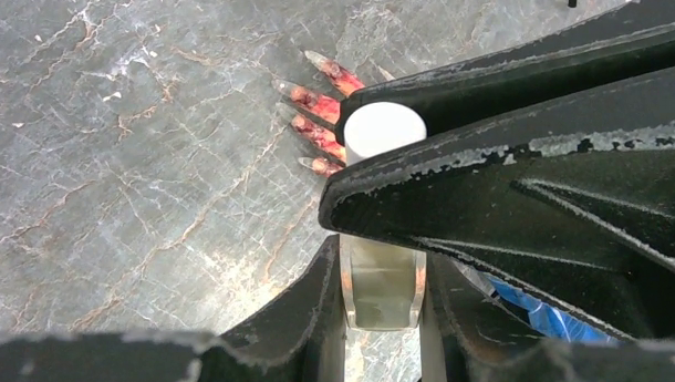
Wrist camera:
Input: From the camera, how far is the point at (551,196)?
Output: 8.1 cm
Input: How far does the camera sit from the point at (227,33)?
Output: 30.9 cm
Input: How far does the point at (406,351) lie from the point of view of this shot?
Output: 37.7 cm
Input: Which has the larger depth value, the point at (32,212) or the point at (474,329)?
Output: the point at (32,212)
